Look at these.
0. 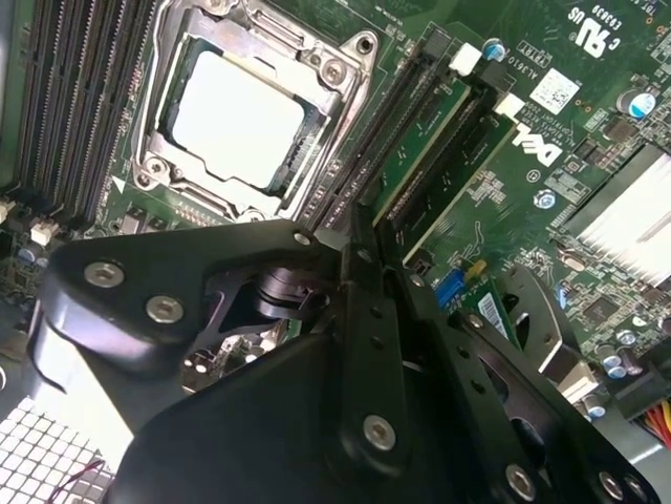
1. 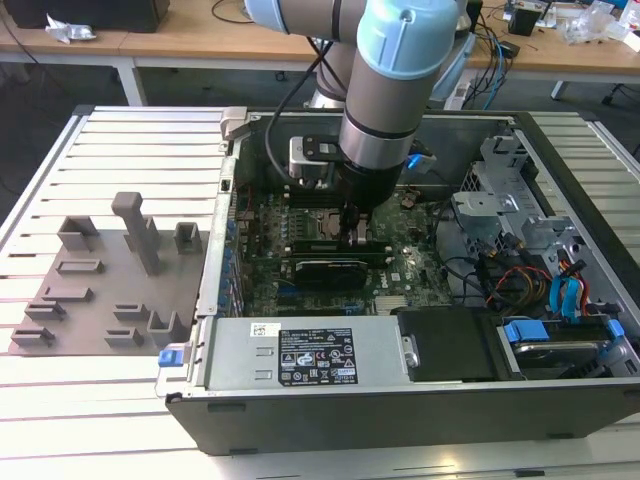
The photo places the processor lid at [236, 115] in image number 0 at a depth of 15.6 centimetres.
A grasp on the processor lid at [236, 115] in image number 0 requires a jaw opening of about 4.4 centimetres.
